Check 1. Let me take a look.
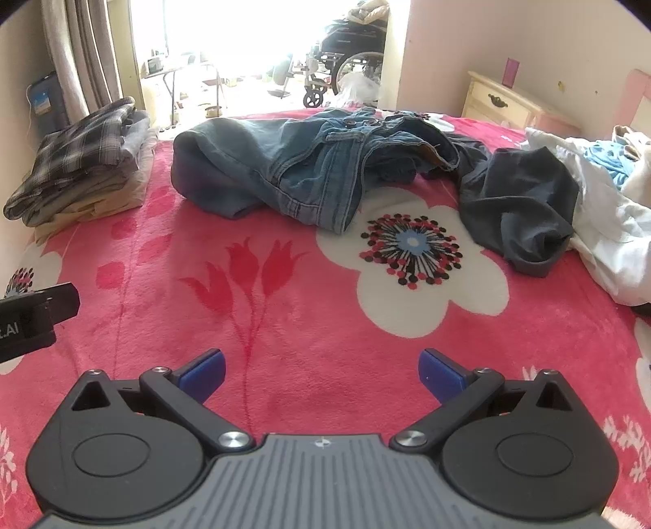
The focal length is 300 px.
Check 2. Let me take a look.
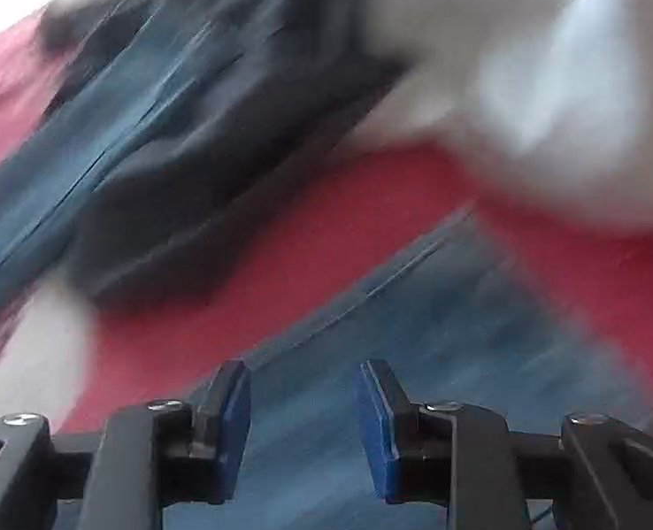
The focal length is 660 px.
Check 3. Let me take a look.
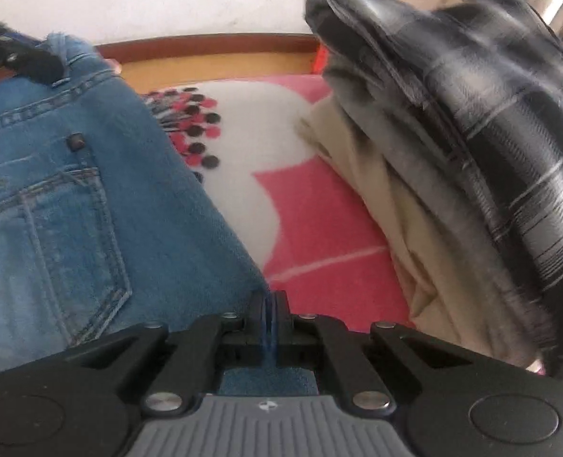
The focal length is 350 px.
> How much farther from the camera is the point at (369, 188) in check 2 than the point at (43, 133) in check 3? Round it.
16 centimetres
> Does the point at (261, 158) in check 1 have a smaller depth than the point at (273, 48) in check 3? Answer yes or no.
yes
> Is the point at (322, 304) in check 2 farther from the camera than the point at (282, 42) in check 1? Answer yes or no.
no
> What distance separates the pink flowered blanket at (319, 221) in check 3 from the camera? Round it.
~20 centimetres
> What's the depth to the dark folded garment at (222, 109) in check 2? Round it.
~32 centimetres
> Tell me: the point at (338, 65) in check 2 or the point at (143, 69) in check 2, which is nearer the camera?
the point at (338, 65) in check 2
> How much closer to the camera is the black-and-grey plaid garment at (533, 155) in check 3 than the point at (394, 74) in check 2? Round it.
20 centimetres
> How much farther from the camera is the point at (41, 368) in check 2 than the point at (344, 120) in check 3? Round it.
12 centimetres
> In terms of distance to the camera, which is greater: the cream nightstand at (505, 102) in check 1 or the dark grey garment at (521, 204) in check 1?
the cream nightstand
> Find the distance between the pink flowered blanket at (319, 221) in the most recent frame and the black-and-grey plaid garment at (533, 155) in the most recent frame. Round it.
~12 centimetres
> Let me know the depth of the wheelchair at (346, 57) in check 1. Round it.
~157 centimetres
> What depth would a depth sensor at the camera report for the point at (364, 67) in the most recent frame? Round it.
~15 centimetres
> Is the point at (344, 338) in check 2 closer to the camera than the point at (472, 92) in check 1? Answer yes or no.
yes
